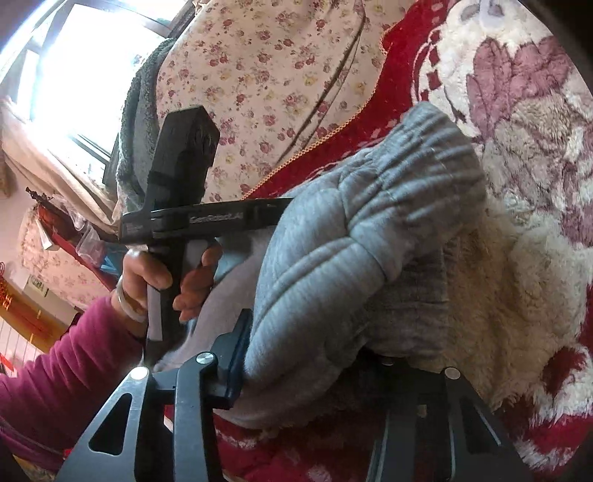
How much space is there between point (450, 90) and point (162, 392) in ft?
1.001

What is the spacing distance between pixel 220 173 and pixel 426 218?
0.545m

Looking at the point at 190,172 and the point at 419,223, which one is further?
the point at 190,172

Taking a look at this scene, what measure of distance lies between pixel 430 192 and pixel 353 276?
42 mm

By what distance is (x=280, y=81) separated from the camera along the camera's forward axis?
374 mm

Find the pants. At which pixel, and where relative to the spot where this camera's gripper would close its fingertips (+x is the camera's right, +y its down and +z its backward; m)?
(371, 230), offset (0.024, -0.045, 0.058)

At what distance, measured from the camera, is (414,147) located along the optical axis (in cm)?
7.1

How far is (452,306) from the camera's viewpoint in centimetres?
9.7

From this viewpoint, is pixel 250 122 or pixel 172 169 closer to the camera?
pixel 172 169

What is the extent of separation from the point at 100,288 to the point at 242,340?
1.905m

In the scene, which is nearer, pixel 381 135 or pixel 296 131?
pixel 381 135

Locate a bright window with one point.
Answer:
(67, 74)

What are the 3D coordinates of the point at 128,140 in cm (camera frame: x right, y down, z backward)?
(-55.8, -39.1, -54.6)

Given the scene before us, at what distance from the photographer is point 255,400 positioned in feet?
0.295

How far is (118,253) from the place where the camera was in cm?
107.1

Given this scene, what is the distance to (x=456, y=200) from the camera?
6.7 cm

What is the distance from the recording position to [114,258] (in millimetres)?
1025

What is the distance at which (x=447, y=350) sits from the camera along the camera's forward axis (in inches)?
3.44

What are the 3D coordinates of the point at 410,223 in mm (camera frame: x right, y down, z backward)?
(40, -11, -70)

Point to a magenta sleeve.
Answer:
(63,363)
